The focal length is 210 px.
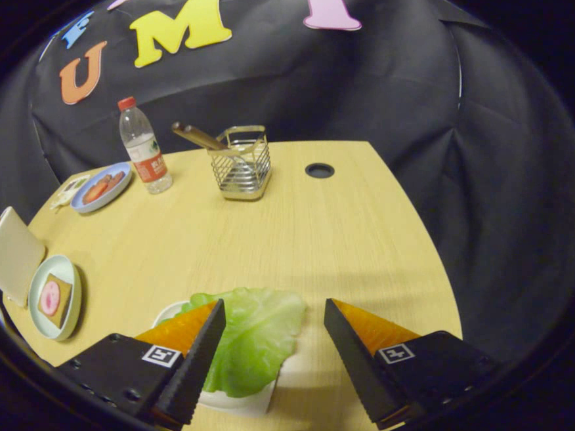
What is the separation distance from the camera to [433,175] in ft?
2.074

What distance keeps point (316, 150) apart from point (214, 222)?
1.017 ft

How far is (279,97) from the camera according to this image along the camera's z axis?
54.3 centimetres

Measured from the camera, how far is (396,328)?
9.0cm

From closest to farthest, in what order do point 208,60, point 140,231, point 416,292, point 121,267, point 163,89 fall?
point 416,292
point 121,267
point 140,231
point 208,60
point 163,89

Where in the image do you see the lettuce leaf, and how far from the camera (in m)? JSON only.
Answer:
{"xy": [253, 346], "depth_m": 0.150}

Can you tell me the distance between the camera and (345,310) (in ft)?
0.394

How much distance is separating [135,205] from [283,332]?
39.9 cm

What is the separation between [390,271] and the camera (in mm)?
226

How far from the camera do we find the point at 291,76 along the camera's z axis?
491mm

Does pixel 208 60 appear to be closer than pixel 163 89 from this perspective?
Yes

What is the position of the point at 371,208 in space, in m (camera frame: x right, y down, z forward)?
(0.135, -0.013, 0.319)

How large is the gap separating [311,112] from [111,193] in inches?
24.28

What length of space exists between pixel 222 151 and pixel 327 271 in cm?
23.0

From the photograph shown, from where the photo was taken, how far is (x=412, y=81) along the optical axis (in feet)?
1.457

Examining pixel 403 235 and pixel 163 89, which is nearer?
pixel 403 235

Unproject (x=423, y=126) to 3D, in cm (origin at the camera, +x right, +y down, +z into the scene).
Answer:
(47.2, -34.3, 55.0)

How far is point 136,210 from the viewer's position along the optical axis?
34.8cm
